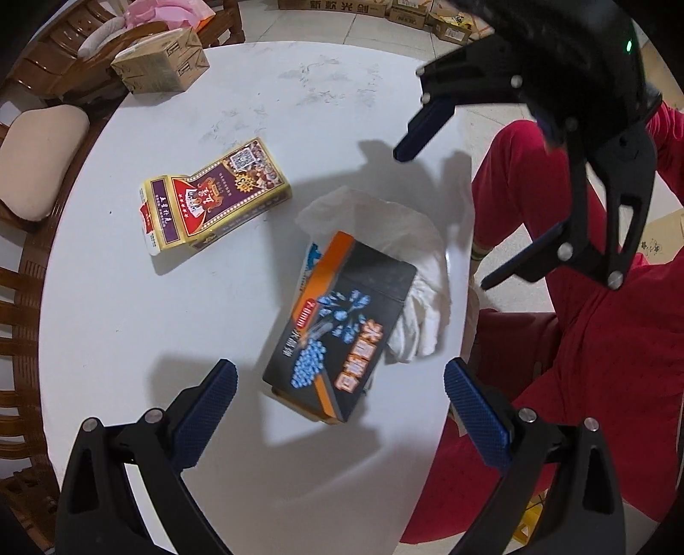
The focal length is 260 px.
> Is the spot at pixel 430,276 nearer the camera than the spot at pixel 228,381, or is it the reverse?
The spot at pixel 228,381.
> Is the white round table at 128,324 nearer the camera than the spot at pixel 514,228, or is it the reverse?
The white round table at 128,324.
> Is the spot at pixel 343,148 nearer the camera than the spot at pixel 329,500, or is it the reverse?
The spot at pixel 329,500.
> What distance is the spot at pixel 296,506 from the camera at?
156 millimeters.
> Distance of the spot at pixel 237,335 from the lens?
176 millimeters.
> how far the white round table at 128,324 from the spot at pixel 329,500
225 millimeters.
